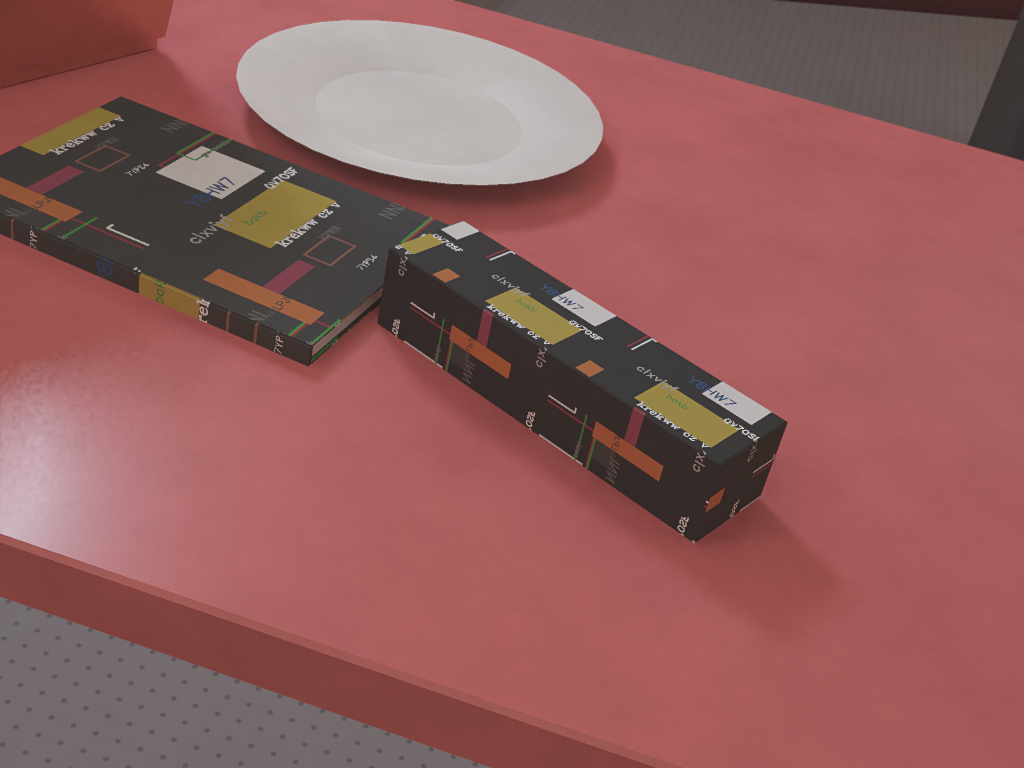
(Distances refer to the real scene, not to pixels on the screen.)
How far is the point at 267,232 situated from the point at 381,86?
0.203 meters

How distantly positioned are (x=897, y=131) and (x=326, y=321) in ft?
1.586

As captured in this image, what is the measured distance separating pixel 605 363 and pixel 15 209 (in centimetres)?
27.7

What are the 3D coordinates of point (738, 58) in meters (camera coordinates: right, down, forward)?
(0.529, -0.761, 3.336)

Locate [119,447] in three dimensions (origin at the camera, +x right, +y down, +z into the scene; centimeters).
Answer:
(-14.7, 2.4, 53.6)

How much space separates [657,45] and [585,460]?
2866 mm

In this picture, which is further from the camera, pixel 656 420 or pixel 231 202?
pixel 231 202

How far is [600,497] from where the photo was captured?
0.565 metres

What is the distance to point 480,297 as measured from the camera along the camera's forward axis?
1.948 ft

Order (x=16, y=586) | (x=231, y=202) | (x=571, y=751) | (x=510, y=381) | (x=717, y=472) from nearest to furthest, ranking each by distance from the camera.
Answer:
1. (x=571, y=751)
2. (x=16, y=586)
3. (x=717, y=472)
4. (x=510, y=381)
5. (x=231, y=202)

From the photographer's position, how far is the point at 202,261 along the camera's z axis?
0.632 m

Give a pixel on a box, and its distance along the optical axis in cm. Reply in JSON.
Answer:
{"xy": [581, 378], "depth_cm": 56.3}

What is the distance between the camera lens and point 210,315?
24.01 inches

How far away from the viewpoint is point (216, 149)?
719 millimetres

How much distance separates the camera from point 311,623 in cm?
48.1

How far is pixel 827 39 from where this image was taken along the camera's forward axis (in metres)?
3.559

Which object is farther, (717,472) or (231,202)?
(231,202)

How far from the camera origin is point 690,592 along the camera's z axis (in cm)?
52.9
